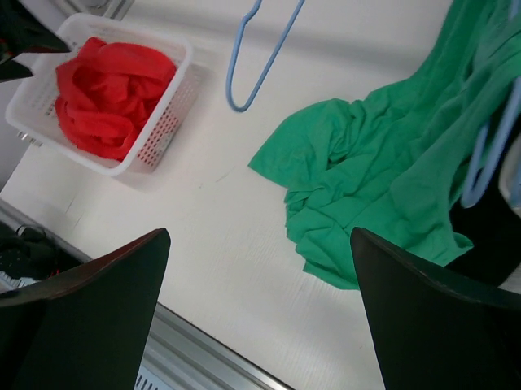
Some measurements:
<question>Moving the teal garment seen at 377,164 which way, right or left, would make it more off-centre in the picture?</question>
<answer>right</answer>
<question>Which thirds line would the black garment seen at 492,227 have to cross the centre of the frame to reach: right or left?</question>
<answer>left</answer>
